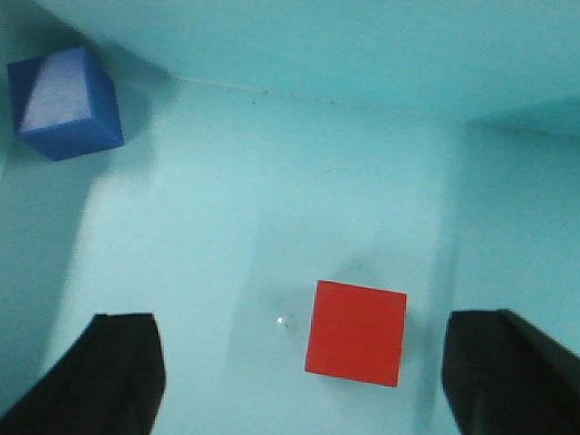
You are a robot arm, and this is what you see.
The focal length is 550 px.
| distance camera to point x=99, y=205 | 26.5 cm |
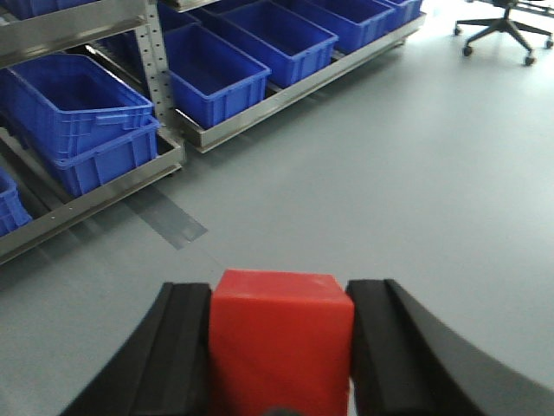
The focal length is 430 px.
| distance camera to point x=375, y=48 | 245.6 cm |
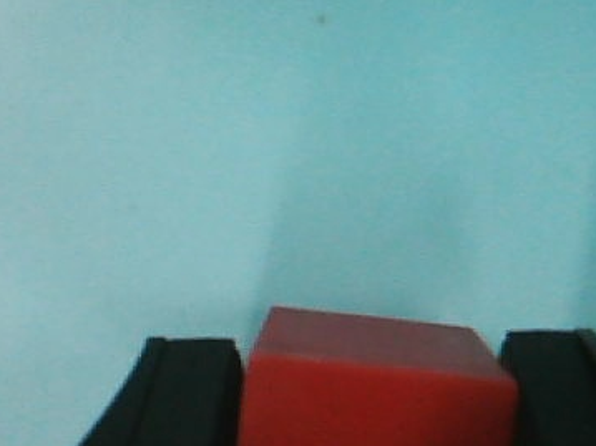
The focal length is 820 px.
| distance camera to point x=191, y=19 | 15.2 cm |
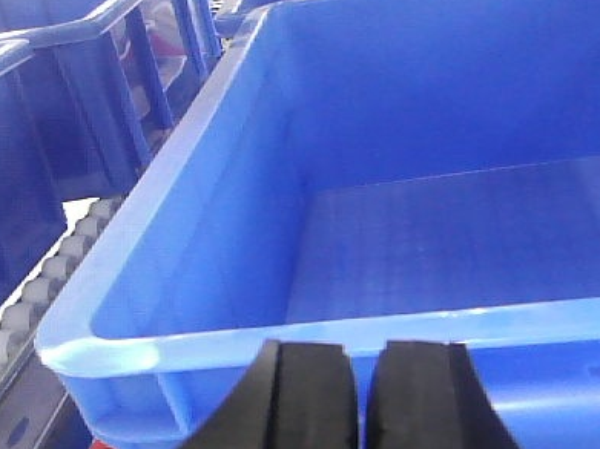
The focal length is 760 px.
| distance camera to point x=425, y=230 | 54.7 cm |
